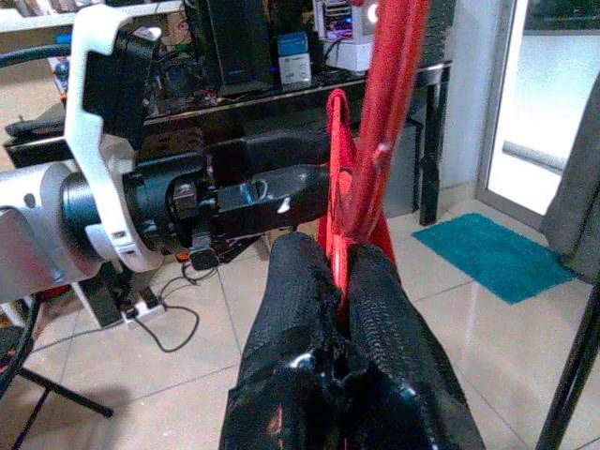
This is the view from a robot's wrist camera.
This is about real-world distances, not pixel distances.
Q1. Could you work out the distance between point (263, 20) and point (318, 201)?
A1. 1.030 m.

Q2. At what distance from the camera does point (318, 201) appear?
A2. 0.167 m.

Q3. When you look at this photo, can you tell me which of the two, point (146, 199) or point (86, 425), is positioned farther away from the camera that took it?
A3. Point (86, 425).

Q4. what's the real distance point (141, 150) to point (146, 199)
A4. 0.029 m.

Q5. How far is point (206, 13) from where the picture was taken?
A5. 0.994 m.

